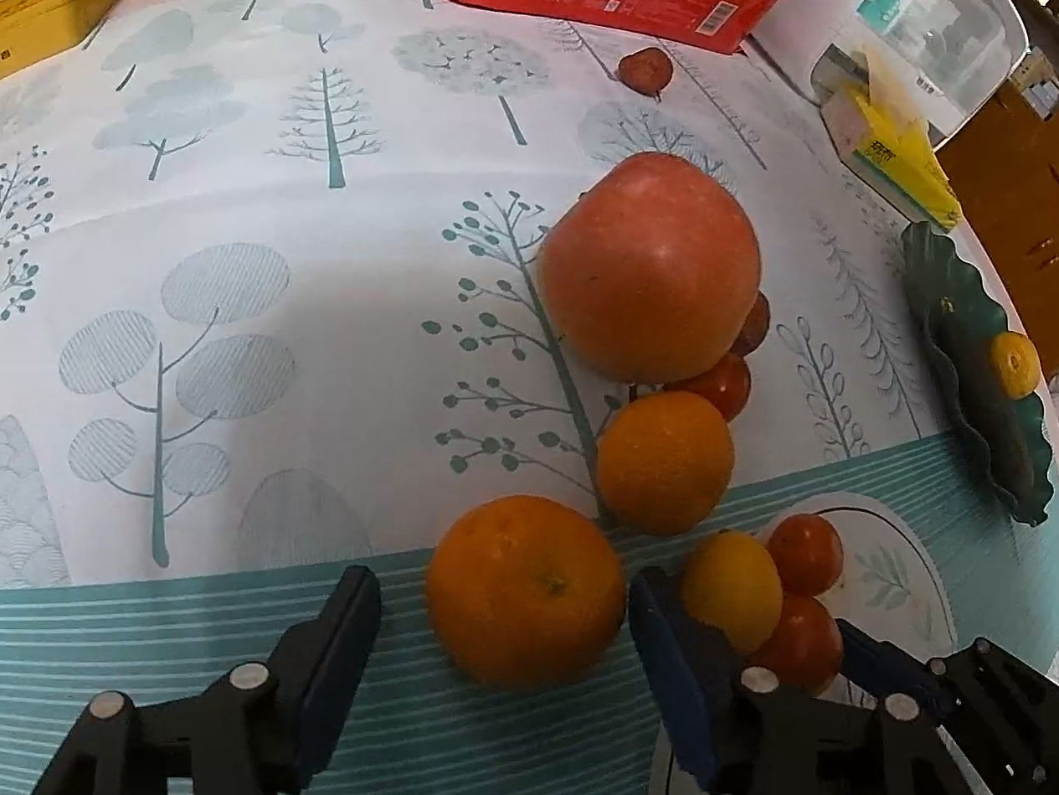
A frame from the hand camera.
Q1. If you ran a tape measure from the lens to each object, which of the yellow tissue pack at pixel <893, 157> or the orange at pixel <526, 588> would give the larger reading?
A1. the yellow tissue pack

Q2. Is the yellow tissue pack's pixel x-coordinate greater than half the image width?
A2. yes

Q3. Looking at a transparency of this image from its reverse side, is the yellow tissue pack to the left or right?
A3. left

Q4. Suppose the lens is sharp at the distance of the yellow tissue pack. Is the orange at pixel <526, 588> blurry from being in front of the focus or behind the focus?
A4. in front of the focus

